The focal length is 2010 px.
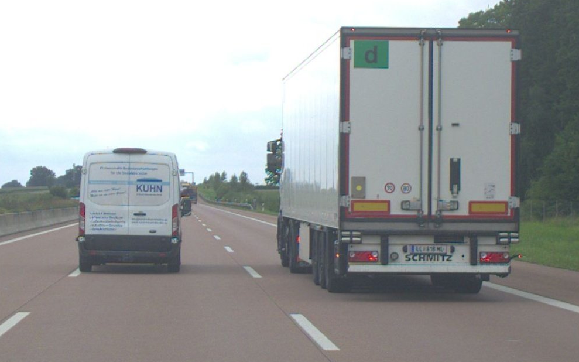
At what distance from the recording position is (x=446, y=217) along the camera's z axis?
2753 centimetres

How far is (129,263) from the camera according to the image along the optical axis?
37611mm

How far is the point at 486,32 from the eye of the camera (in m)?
27.9

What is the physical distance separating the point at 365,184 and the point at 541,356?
8.55 metres

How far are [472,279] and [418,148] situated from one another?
404 cm

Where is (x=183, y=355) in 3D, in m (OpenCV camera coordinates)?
(-1.00, 1.64, 18.90)

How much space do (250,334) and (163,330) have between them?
1.16 meters

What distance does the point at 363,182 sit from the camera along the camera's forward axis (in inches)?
1087

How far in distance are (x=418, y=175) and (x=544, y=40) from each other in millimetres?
2548

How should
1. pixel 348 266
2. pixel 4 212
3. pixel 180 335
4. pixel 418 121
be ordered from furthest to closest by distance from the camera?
pixel 4 212 > pixel 348 266 > pixel 418 121 > pixel 180 335

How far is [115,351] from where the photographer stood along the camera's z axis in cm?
1939

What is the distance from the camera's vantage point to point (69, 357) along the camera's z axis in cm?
1870

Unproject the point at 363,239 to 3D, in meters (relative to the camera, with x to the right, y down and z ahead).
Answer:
(1.10, 0.87, 30.19)

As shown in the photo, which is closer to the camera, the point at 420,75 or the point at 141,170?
the point at 420,75

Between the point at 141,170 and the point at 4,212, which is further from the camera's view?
the point at 4,212

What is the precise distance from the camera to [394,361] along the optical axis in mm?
18641

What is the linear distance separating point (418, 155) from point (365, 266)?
1.70 metres

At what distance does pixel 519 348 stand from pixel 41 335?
16.9 feet

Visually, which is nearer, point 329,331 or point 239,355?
point 239,355

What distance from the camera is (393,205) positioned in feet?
90.9

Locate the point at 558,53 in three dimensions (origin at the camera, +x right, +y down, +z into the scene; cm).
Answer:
(369, -174, 2781)

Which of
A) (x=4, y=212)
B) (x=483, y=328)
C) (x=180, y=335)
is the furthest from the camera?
(x=4, y=212)

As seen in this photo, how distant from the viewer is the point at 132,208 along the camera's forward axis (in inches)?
1454
